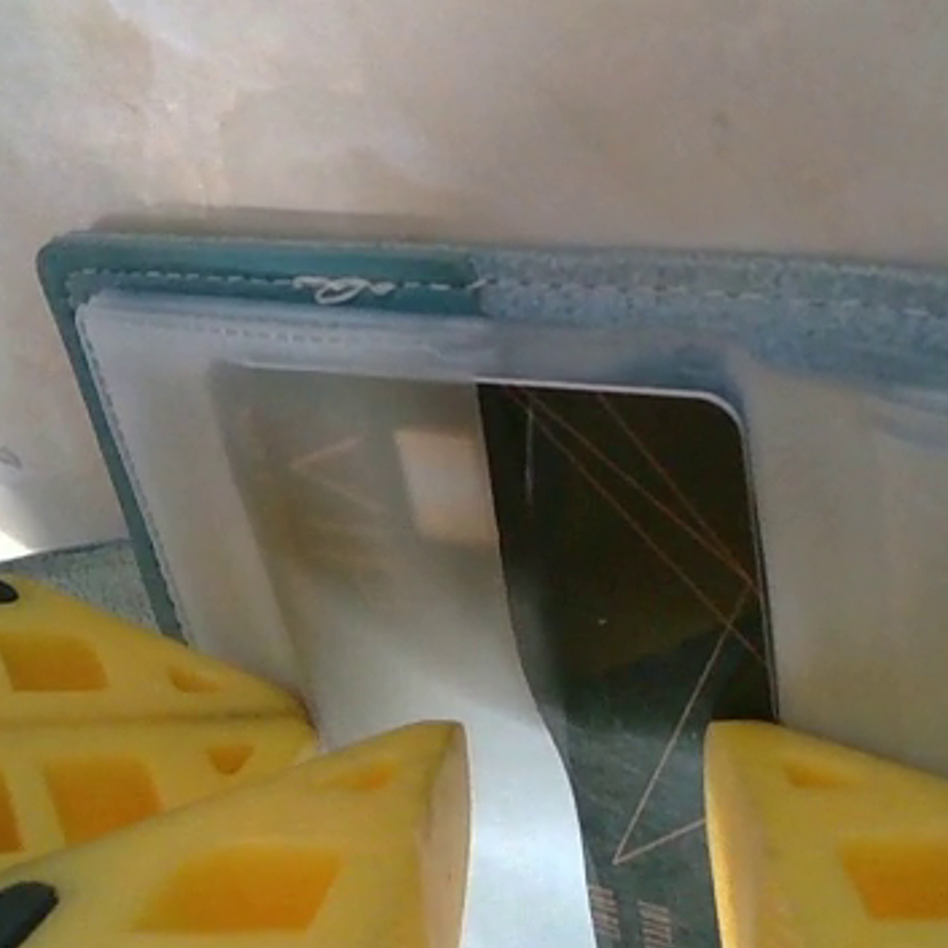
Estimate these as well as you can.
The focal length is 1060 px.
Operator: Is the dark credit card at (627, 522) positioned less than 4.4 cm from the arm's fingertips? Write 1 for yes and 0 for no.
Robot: 1
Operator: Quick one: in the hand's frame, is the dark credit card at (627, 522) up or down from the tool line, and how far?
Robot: up: 2.3 cm
